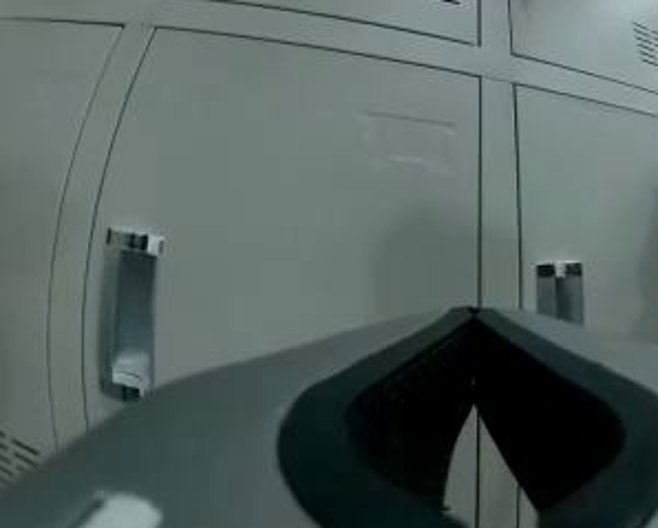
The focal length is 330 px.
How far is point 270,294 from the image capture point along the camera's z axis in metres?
0.225

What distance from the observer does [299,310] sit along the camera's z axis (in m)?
0.224

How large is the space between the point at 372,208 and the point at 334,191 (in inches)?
1.06

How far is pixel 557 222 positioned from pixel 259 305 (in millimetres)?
215

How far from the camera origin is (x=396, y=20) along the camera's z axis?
21.7 centimetres

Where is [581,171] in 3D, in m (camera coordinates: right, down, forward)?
(0.199, -0.065, 0.208)

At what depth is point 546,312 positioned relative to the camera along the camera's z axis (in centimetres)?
21.2

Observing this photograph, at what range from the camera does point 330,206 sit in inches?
8.72

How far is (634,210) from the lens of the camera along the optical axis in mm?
204

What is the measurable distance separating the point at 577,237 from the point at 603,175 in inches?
2.55

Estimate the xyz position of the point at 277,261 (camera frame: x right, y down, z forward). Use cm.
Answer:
(-3.2, -0.1, 22.4)

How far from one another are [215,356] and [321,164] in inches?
5.40

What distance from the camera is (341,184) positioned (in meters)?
0.221

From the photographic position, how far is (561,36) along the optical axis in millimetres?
206

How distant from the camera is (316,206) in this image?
0.222 m

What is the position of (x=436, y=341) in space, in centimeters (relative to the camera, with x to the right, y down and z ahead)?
(2.8, 2.3, 9.4)

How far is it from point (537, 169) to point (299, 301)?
0.638 ft

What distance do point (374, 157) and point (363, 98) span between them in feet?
0.149
